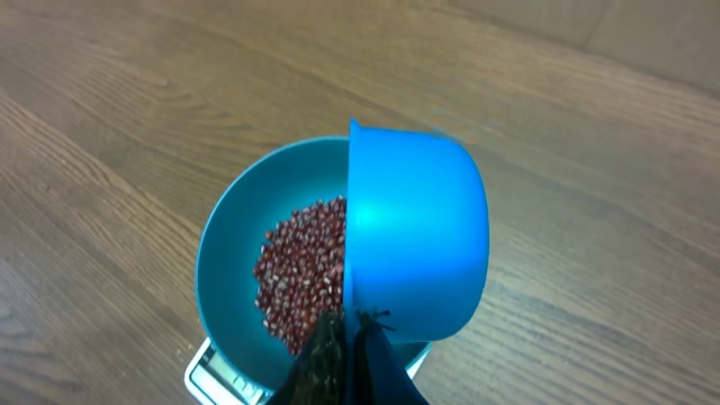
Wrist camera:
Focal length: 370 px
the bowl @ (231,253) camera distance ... 26.9 cm
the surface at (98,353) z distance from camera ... 32.8 cm
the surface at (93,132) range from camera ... 43.0 cm
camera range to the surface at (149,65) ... 46.1 cm
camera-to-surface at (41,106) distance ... 45.8 cm
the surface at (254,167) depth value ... 25.9 cm
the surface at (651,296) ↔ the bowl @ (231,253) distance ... 33.1 cm
